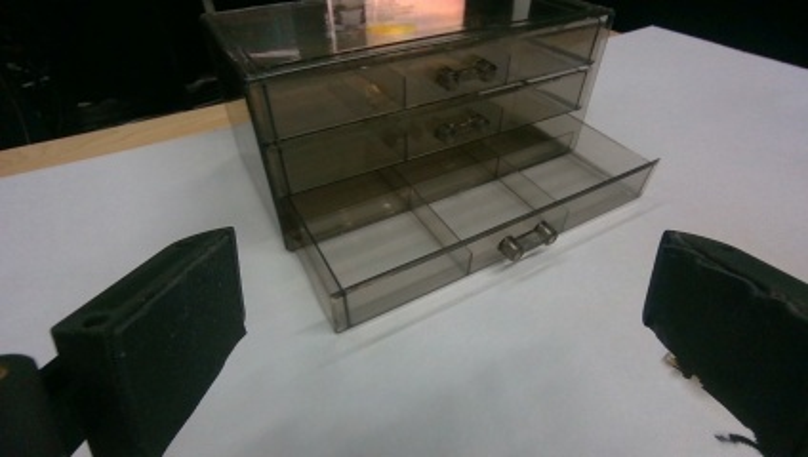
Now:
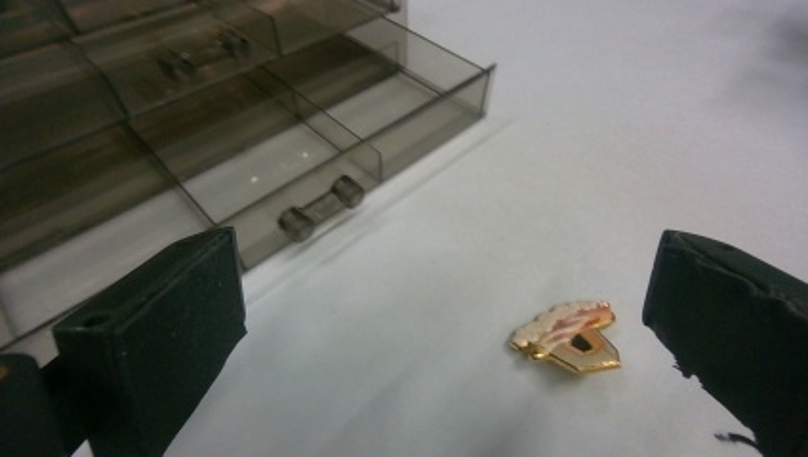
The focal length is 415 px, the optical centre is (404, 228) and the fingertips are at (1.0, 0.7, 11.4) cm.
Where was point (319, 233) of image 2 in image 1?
[516, 259]
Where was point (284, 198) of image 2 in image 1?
[506, 229]
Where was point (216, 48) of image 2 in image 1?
[468, 123]
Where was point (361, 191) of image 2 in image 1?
[555, 234]
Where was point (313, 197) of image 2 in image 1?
[523, 232]
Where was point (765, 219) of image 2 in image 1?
out of view
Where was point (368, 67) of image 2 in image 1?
[545, 147]
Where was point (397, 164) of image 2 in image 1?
[575, 220]
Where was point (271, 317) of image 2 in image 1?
[486, 308]
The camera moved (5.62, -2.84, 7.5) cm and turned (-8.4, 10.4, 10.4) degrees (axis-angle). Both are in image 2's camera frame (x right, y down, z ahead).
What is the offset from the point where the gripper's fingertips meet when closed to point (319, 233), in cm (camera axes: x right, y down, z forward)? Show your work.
In image 1: (516, 259)
Lens distortion: small
Without the rotation = (516, 259) rotated by (8.4, -10.4, -10.4) degrees = (437, 185)
Shift in x = 437 − 319 = 118 px
Pixels from centre = 437 − 404 = 33 px
Depth = (focal length × move right − pixels from centre × move ahead) ÷ shift = (415 × 5.62 − 33 × 7.5) ÷ 118 = (2332.3 − 247.5) ÷ 118 = 2084.8 ÷ 118 = 17.7 cm
Right of the camera = (x − centre x) × depth ÷ focal length = (319 − 404) × 17.7 ÷ 415 = -3.6 cm
Down from the camera = (y − centre y) × depth ÷ focal length = (233 − 228) × 17.7 ÷ 415 = 0.2 cm
Offset = (right, down, depth) − fingertips = (-3.6, 0.2, 17.7) − (1.0, 0.7, 11.4) = (-4.6, -0.5, 6.3) cm
Between the fingers? no
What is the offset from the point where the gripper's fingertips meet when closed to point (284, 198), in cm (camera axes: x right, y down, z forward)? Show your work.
In image 1: (506, 229)
Lens distortion: small
Without the rotation = (506, 229) rotated by (8.4, -10.4, -10.4) degrees = (423, 157)
Shift in x = 423 − 284 = 139 px
Pixels from centre = 423 − 404 = 19 px
Depth = (focal length × move right − pixels from centre × move ahead) ÷ shift = (415 × 5.62 − 19 × 7.5) ÷ 139 = (2332.3 − 142.5) ÷ 139 = 2189.8 ÷ 139 = 15.8 cm
Right of the camera = (x − centre x) × depth ÷ focal length = (284 − 404) × 15.8 ÷ 415 = -4.6 cm
Down from the camera = (y − centre y) × depth ÷ focal length = (198 − 228) × 15.8 ÷ 415 = -1.1 cm
Offset = (right, down, depth) − fingertips = (-4.6, -1.1, 15.8) − (1.0, 0.7, 11.4) = (-5.6, -1.8, 4.4) cm
Between the fingers? no
